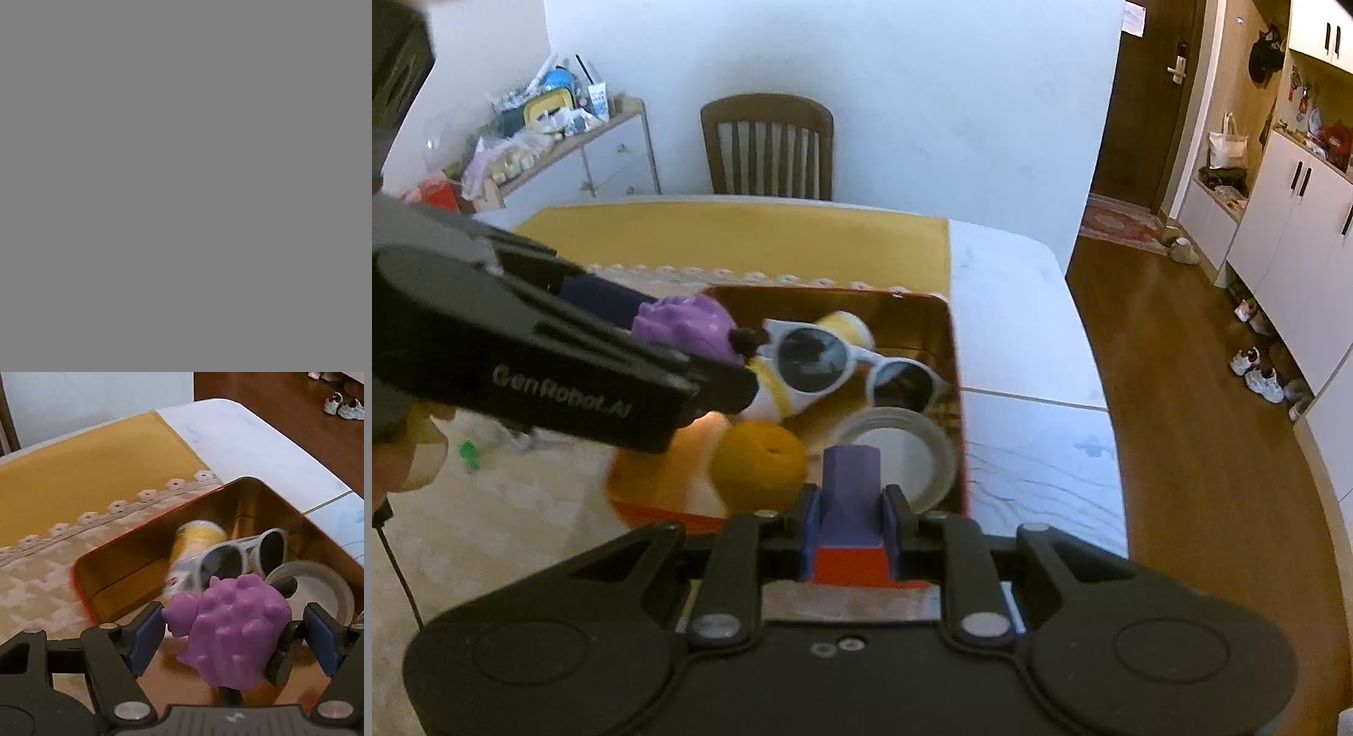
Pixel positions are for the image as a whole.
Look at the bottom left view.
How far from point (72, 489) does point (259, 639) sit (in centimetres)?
32.5

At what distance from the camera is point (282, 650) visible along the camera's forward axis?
0.129 metres

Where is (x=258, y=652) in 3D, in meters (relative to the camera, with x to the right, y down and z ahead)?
(0.028, 0.038, 0.127)

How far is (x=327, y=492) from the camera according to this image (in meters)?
0.370

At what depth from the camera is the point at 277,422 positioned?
1751 millimetres

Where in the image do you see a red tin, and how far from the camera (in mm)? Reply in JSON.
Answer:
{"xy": [127, 562], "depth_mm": 288}

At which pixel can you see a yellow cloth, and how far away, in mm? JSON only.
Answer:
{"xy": [30, 491], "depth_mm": 393}

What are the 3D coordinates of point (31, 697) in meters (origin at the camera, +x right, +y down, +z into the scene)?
(-0.033, 0.030, 0.064)

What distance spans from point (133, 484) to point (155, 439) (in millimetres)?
89

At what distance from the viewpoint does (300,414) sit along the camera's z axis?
1.802 meters

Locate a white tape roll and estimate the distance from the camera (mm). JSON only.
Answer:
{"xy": [323, 592], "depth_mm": 258}

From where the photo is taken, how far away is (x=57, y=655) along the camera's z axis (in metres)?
0.095

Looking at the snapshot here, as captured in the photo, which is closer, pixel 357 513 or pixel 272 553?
pixel 272 553

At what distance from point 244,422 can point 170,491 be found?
0.585 ft

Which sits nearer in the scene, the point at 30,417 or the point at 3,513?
the point at 3,513

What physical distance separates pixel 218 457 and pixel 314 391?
2001 mm

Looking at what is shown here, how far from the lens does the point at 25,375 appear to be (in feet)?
2.980

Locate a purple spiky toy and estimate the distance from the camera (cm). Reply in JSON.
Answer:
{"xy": [233, 625], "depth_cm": 12.9}

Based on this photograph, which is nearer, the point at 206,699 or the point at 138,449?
the point at 206,699

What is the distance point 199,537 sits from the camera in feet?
0.881

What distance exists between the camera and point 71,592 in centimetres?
30.7
